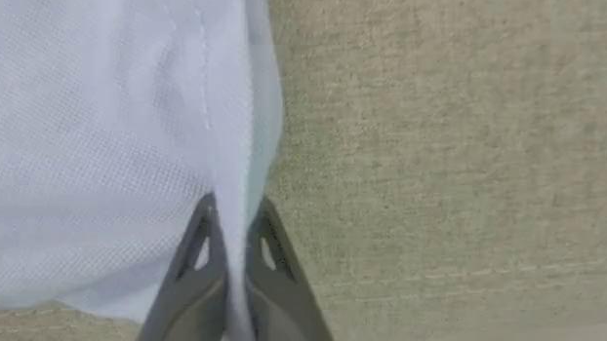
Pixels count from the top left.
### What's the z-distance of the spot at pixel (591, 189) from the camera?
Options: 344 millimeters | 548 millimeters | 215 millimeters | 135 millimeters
135 millimeters

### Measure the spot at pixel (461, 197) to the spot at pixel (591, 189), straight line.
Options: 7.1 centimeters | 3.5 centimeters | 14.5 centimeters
3.5 centimeters

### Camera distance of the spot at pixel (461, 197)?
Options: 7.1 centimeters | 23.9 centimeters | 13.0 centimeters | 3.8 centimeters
13.0 centimeters

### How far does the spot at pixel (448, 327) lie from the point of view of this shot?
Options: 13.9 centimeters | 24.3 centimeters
13.9 centimeters

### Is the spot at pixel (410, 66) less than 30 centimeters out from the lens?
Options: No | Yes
Yes

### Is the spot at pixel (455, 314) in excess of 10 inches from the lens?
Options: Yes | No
No

